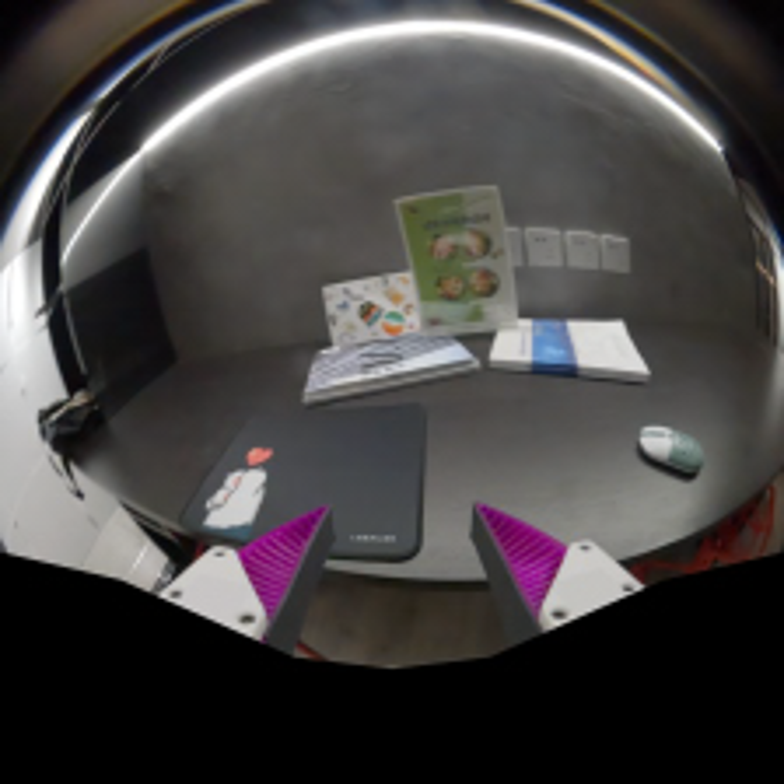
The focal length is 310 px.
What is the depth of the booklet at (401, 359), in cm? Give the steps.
Physical size ≈ 30.0 cm
Edge pixels: (308, 379), (463, 347)
Size in pixels = √((463 − 308)² + (379 − 347)²) = 158 px
Depth = focal length × physical size ÷ size in pixels = 310 × 30.0 ÷ 158 = 58.9 cm
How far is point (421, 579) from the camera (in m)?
0.21
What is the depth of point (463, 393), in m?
0.46
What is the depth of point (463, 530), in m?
0.25
